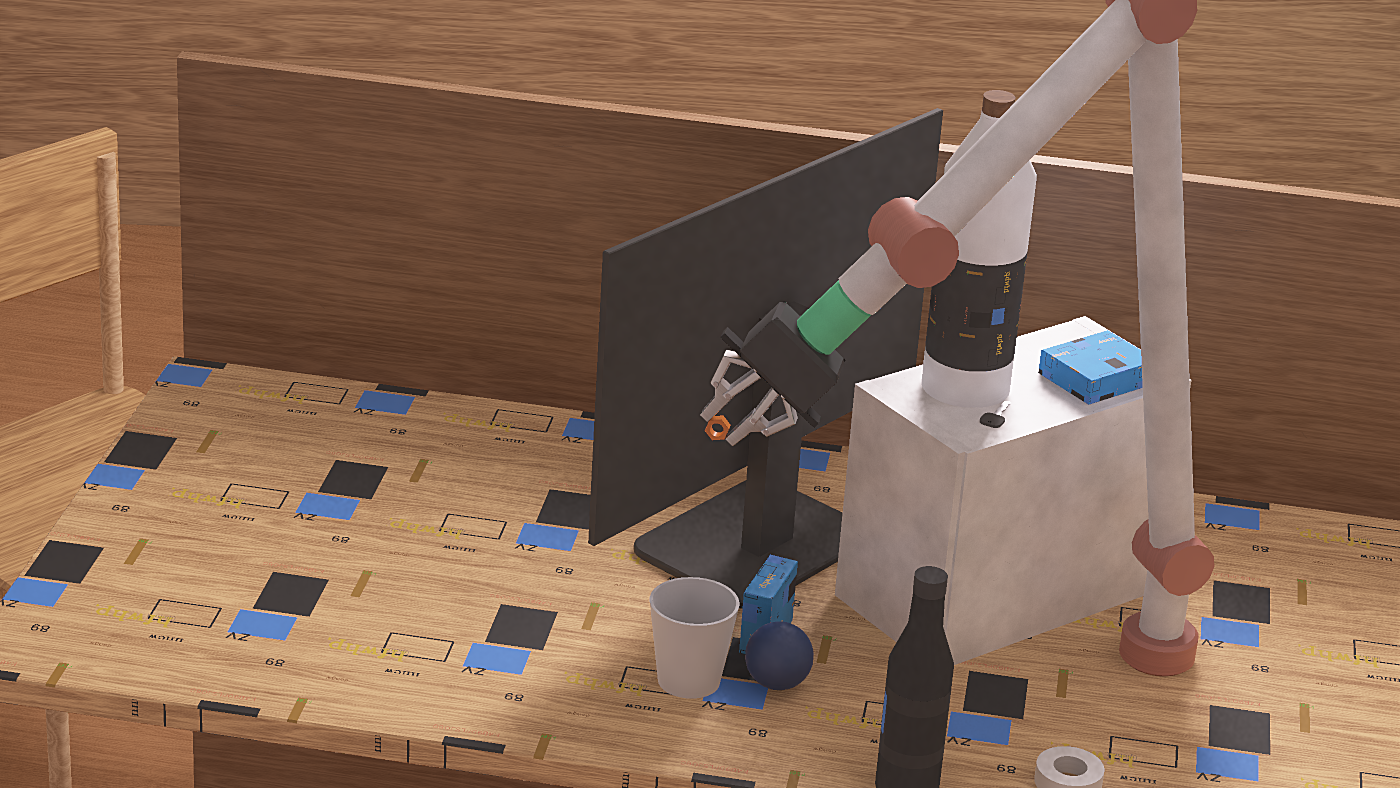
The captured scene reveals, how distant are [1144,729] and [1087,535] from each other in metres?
0.220

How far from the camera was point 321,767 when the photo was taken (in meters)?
3.782

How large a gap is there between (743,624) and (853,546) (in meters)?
0.153

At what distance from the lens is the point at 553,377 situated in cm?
346.6

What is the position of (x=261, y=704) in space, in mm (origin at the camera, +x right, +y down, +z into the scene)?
(-416, 295, 2852)

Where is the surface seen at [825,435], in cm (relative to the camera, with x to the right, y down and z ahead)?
(14.4, 4.8, 344.2)

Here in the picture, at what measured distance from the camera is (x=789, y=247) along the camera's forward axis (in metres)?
3.008

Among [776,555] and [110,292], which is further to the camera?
[110,292]

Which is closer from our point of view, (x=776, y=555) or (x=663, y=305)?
(x=663, y=305)

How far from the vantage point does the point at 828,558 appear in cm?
313.0

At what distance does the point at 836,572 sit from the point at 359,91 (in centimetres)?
76.7

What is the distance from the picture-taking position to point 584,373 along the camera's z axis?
11.340 ft

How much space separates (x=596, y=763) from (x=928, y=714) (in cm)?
31.7

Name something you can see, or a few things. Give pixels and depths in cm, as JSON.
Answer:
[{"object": "key", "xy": [995, 416], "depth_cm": 292.2}, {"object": "nut", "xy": [716, 435], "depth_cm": 268.5}]

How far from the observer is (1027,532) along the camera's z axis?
2.964 meters

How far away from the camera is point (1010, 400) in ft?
9.709

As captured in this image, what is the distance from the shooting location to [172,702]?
9.341ft
